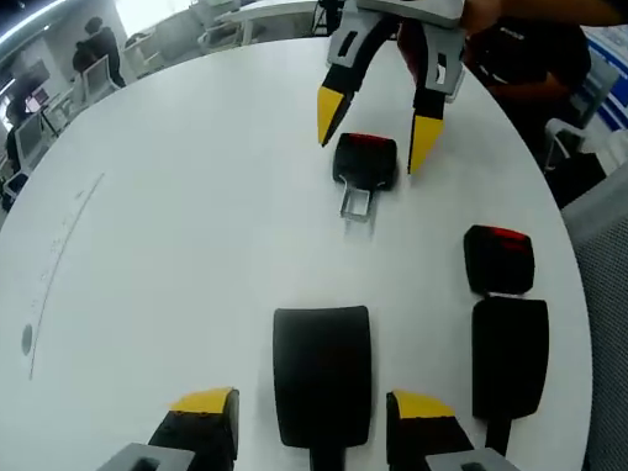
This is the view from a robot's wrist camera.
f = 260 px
Estimate the distance from the camera to pixel (159, 401). [cm] Format: JSON
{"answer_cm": 12.1}
For this image, is the camera closer to pixel (425, 278) or not, when compared with pixel (100, 253)? Format: JSON
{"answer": true}
Along the viewing direction, how far away is pixel (437, 190), in cm? Format: JSON
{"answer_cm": 19.9}
Measure the straight-line distance from pixel (159, 401) to pixel (130, 237). [cm] Format: JSON
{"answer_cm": 14.7}
Which of these is closer to the viewer: pixel (130, 237) or pixel (284, 90)? Format: JSON
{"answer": "pixel (130, 237)"}
Please give distance of pixel (100, 253) from pixel (400, 101). [cm] Format: JSON
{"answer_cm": 36.7}
